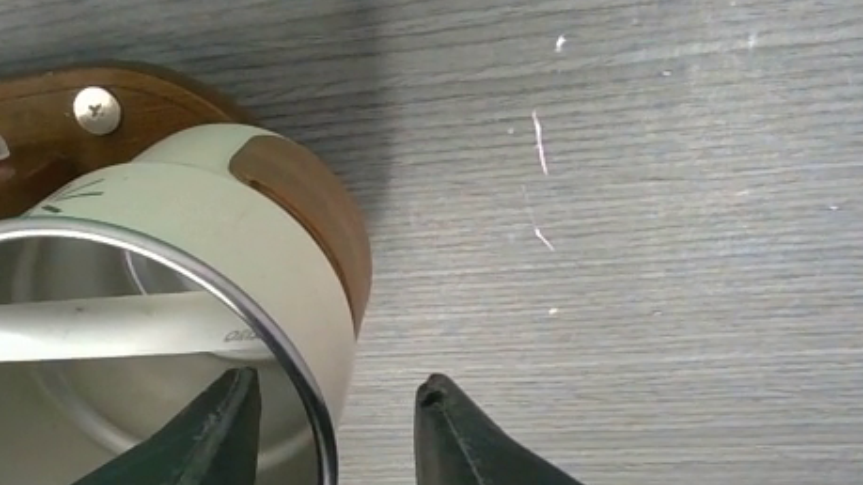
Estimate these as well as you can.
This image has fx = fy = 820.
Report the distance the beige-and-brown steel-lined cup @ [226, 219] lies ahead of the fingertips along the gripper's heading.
Roughly 2.1 centimetres ahead of the tips.
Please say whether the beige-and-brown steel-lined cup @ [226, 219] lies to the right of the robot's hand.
no
